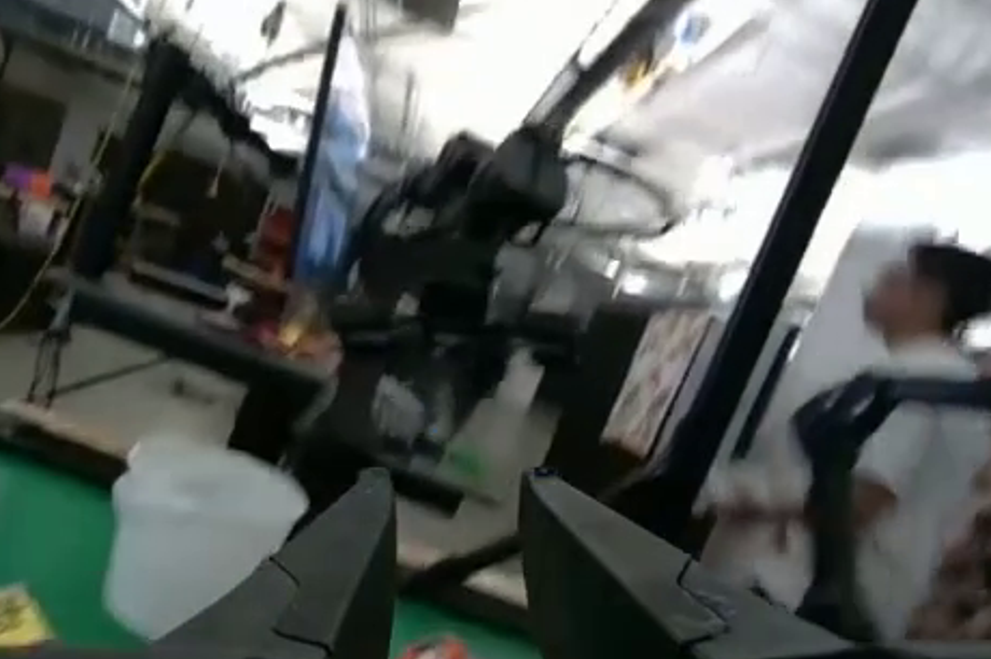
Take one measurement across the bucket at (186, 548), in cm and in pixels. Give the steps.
Actual size ≈ 17.1 cm
Opposite edges: (141, 636), (232, 453)
Size in pixels = sqrt((232 - 141)^2 + (636 - 453)^2) = 204 px
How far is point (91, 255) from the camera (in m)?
1.097
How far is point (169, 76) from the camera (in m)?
1.091
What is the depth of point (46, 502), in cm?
65.3
